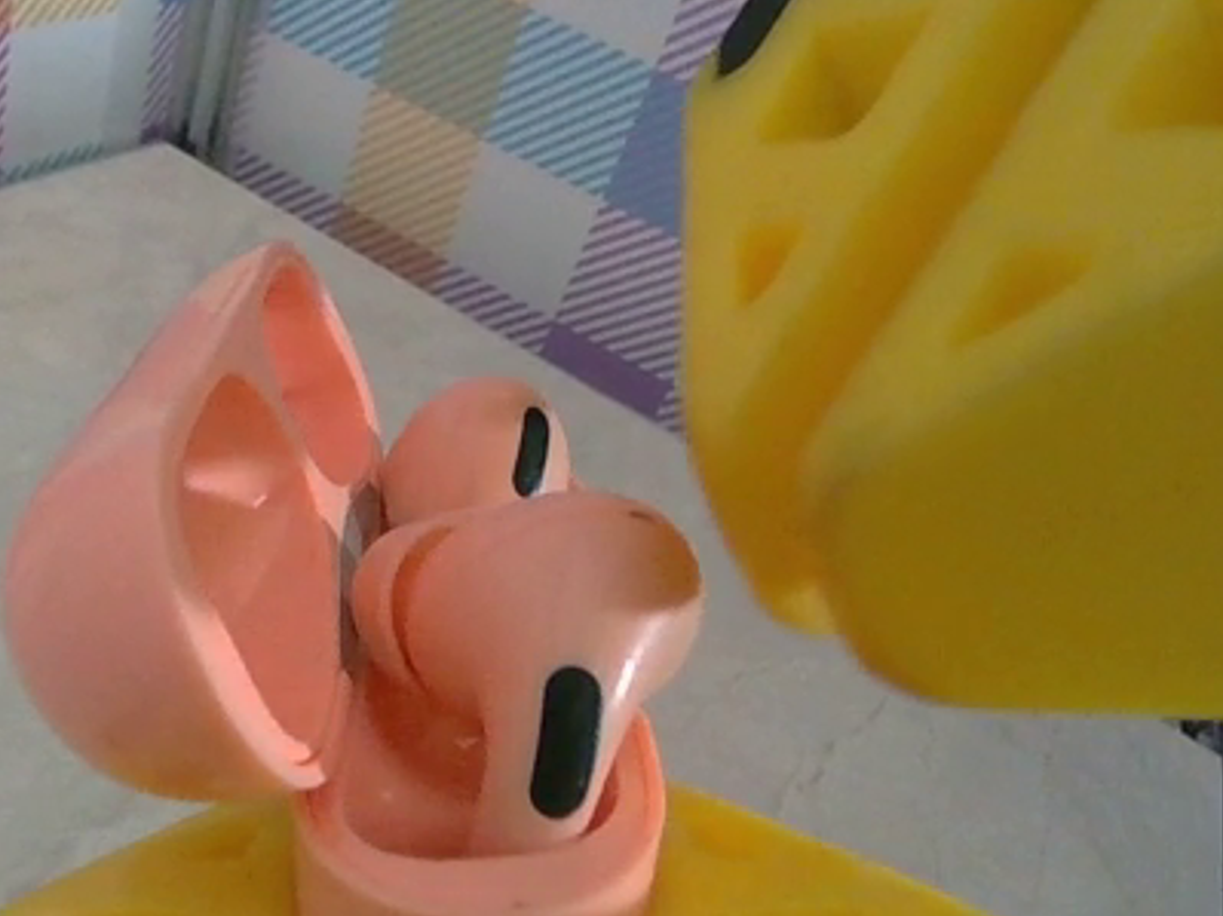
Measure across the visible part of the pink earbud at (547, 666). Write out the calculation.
Real size: about 1.8 cm
Endpoints: (501, 507), (591, 819)
Size in pixels = sqrt((591 - 501)^2 + (819 - 507)^2) = 325 px
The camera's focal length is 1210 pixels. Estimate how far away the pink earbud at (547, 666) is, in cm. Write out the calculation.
Depth = focal length * real size / size in pixels = 1210 * 1.8 / 325 = 6.7 cm
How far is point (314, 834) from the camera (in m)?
0.06
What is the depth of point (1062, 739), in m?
0.57
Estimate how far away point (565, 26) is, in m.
0.72
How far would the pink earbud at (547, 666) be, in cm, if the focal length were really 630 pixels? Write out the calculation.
Depth = focal length * real size / size in pixels = 630 * 1.8 / 325 = 3.5 cm
